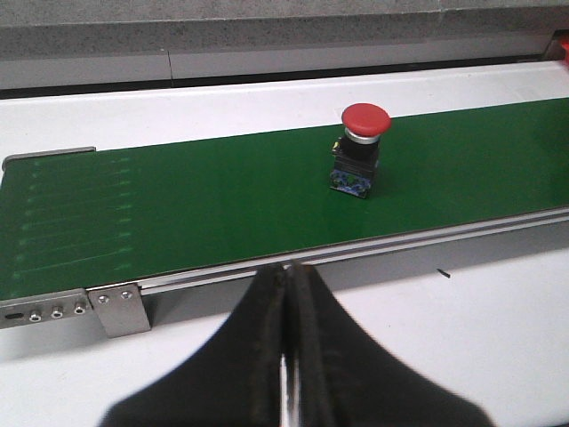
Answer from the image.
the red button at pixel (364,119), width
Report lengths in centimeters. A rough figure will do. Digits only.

4

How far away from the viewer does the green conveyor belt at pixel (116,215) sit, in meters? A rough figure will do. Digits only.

0.35

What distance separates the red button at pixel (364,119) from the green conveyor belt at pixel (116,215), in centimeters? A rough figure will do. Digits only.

21

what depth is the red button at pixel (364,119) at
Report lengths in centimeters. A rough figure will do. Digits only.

34

